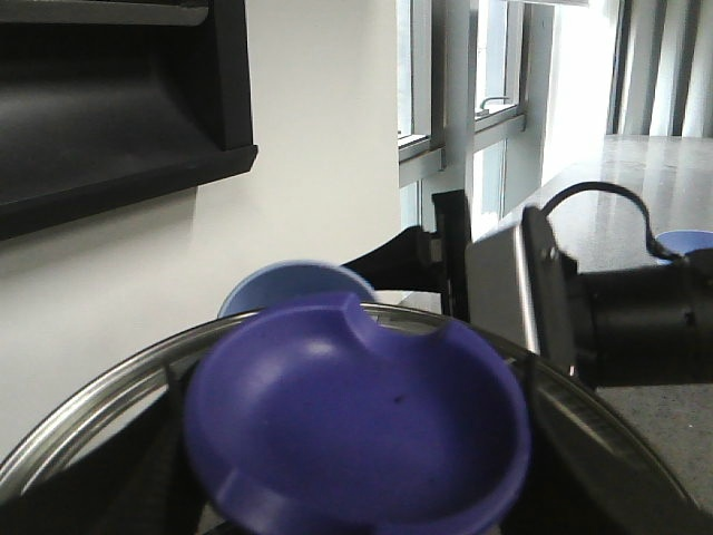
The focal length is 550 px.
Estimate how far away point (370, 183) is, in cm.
76.4
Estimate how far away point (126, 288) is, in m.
0.462
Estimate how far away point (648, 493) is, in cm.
6.7
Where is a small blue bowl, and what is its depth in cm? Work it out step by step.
Location: (332, 424)
Endpoints: (185, 414), (526, 414)
Size in the image = 526 − 185 = 341 px
Real size ≈ 5.1 cm
Depth = focal length × real size / size in the image = 550 × 5.1 / 341 = 8.2 cm
